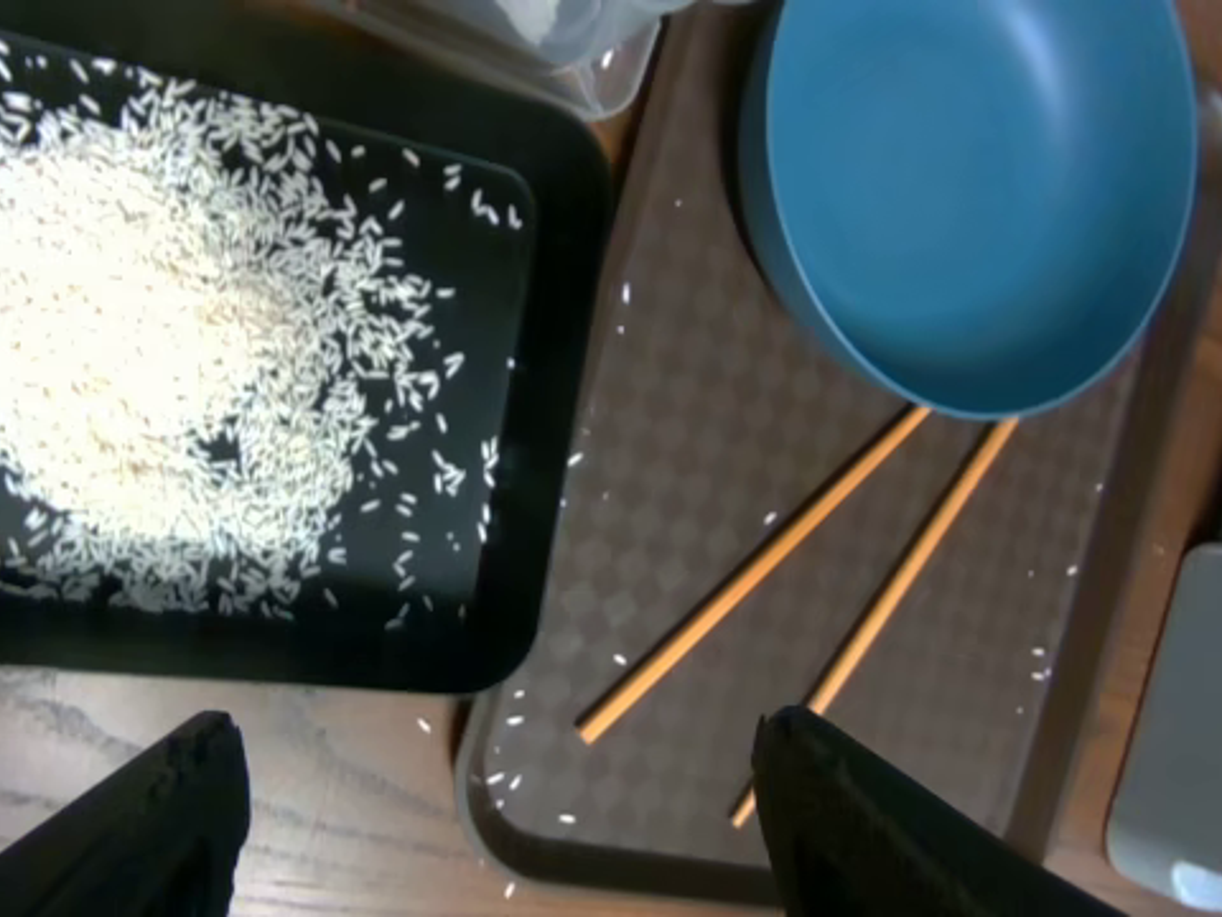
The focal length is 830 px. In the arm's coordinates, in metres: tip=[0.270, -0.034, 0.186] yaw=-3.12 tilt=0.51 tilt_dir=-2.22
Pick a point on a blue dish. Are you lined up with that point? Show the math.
Blue dish: pixel (966, 131)
Where the gripper would land: (303, 524)
Offset right in the image ≈ 0.274 m
Offset up in the image ≈ 0.158 m
Image right, in the arm's axes = (cos(yaw), sin(yaw)) = (cos(-3.12), sin(-3.12)) = (-1.000, -0.022)
Image up, in the arm's axes = (-sin(yaw), cos(yaw)) = (0.022, -1.000)
Move = offset right · image right + offset up · image up = 0.274 · (-1.000, -0.022) + 0.158 · (0.022, -1.000) = (-0.271, -0.164) m
Target = tip + move = (0.270, -0.034) + (-0.271, -0.164) = (-0.001, -0.198) m
Distance to move = √((-0.271)² + (-0.164)²) = 0.317 m
Lined up (within 0.02 m)? 0.317 ≥ 0.02, so no
